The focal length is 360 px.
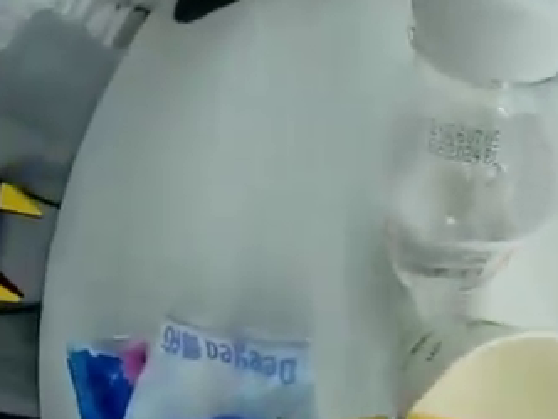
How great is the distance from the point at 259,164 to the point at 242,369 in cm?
14.2

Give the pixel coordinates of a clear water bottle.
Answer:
[478, 148]

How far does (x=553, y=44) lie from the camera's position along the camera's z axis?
39 mm

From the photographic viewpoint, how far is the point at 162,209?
0.28 meters

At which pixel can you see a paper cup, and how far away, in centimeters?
[520,401], 7.9 centimeters

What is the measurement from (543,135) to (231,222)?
0.754 ft

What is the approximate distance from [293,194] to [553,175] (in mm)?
177

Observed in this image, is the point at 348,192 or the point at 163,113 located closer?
the point at 348,192

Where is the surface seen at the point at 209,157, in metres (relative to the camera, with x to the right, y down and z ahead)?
(-0.058, -0.042, 0.282)

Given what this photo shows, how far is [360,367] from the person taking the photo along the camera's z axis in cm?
17.9

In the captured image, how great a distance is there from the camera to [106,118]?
0.38 meters

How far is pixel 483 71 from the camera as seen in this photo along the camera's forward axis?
0.05 meters

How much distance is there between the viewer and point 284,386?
0.18 meters

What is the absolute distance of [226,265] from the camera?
23.6 centimetres

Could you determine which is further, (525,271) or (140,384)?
(140,384)

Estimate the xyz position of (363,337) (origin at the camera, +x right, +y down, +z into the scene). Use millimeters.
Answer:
(46, 71, 186)

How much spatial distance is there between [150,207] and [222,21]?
0.24 m

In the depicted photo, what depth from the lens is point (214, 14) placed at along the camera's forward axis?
0.40m

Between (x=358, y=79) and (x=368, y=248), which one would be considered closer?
(x=368, y=248)
